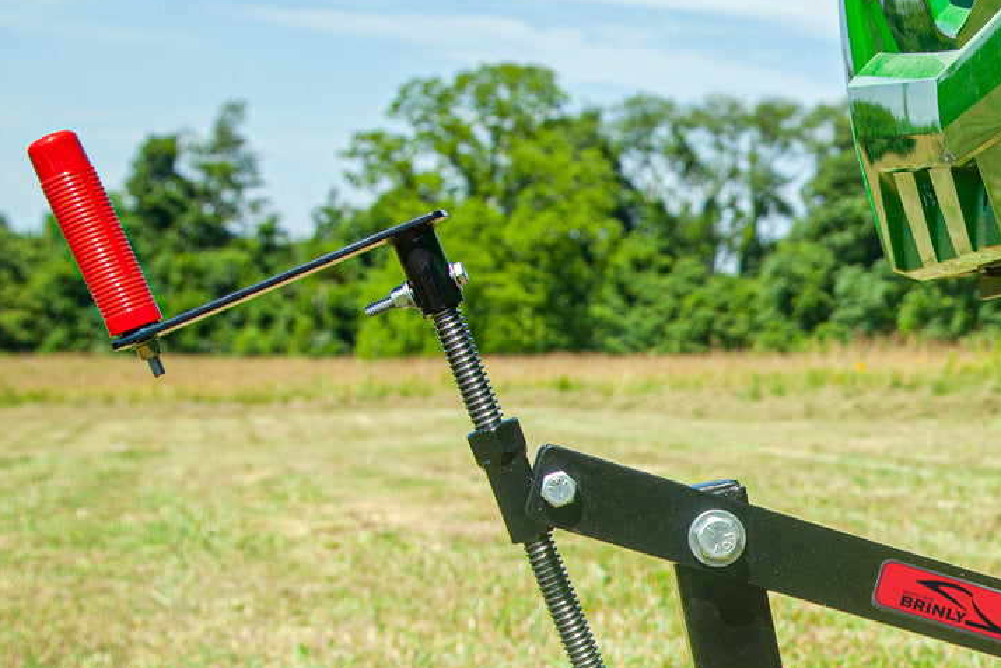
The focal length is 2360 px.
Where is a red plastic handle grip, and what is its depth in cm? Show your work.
Position in the image: (94, 233)
Endpoints: (46, 135), (136, 328)
Size in the image = sqrt((136 - 46)**2 + (328 - 135)**2) = 213 px
True size ~ 11.9 cm
Depth = focal length * true size / size in the image = 2360 * 11.9 / 213 = 131.8 cm
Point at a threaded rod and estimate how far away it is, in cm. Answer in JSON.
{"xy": [552, 586], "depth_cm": 136.6}
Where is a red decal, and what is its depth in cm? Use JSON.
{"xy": [962, 605], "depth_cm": 135.7}
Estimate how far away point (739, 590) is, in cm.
134.2
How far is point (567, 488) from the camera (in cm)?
130.8
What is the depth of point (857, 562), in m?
1.34
